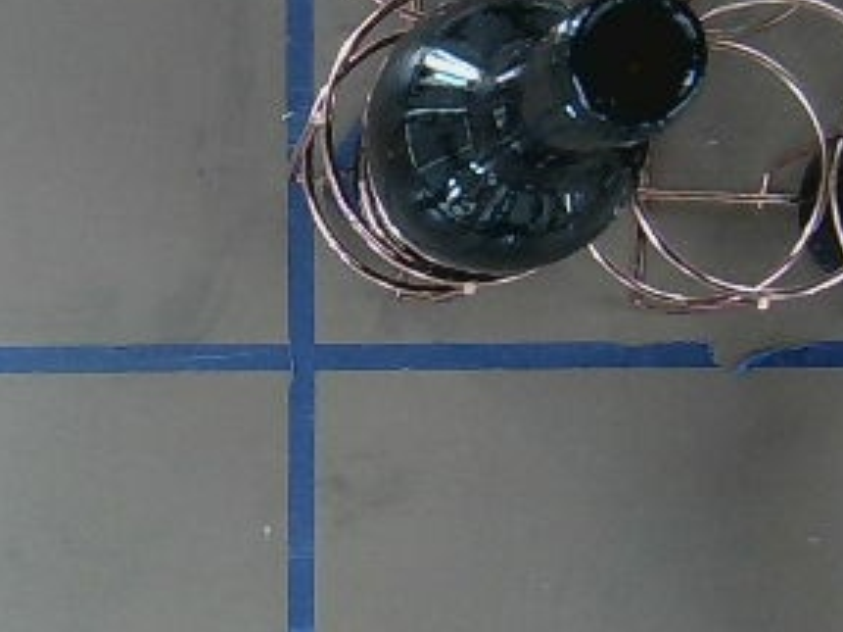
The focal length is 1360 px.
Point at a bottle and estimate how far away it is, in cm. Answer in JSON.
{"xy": [518, 110], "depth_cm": 29.2}
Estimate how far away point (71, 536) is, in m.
0.51
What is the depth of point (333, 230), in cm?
48.7
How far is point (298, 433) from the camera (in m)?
0.51
